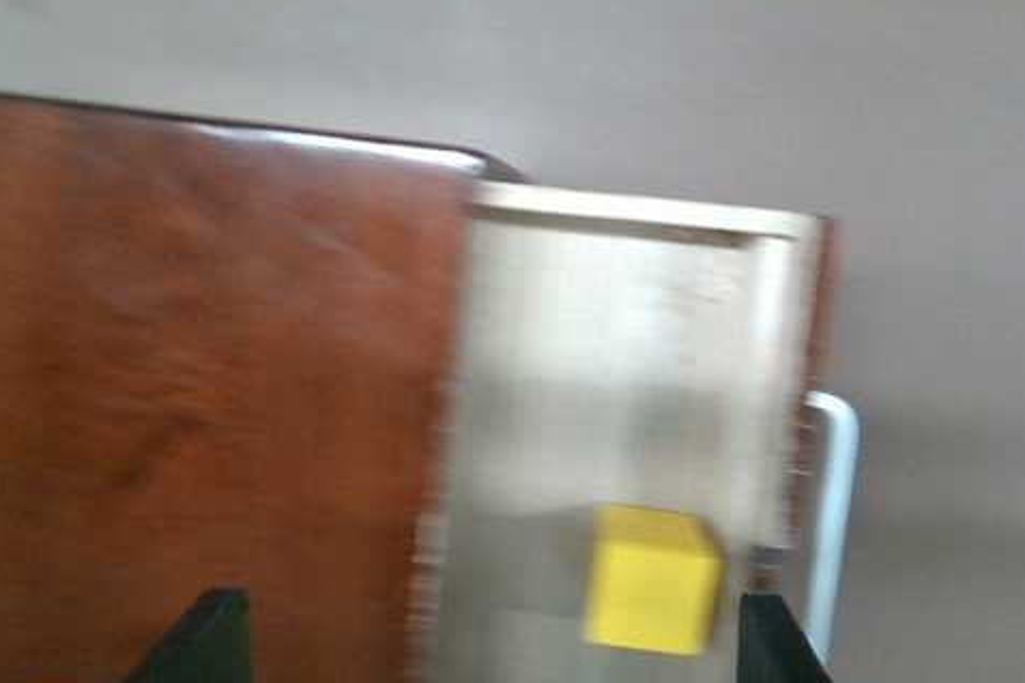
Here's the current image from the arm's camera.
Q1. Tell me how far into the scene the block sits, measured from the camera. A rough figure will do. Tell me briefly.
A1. The camera is 37 cm from the block.

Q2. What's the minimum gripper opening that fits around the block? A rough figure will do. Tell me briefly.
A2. My estimate is 6 cm.

